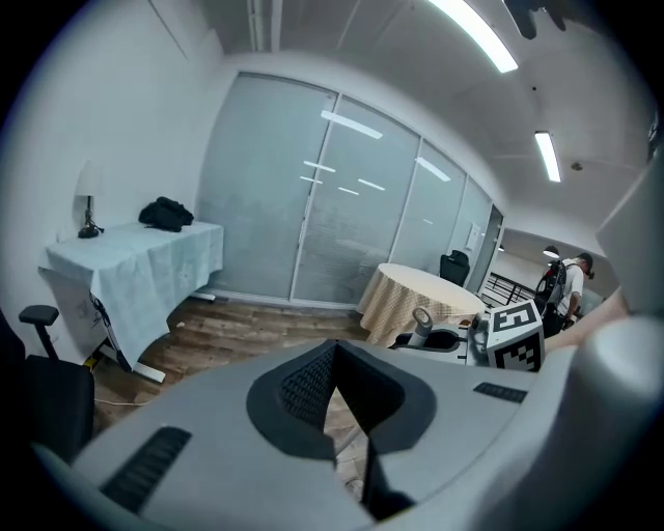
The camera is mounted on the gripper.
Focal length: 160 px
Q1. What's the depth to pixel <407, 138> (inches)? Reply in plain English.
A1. The estimated depth of pixel <407, 138> from the camera is 57.1 in.

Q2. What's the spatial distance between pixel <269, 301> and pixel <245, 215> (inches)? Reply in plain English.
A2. A string stretched from pixel <269, 301> to pixel <245, 215> would measure 36.3 in.

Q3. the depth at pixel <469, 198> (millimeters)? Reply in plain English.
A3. Pixel <469, 198> lies at roughly 1989 mm from the camera.

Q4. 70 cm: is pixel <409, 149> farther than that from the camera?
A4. Yep.

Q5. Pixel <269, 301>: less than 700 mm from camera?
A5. Nope.

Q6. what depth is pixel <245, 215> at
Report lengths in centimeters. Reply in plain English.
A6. In camera coordinates, pixel <245, 215> has a depth of 131.6 cm.

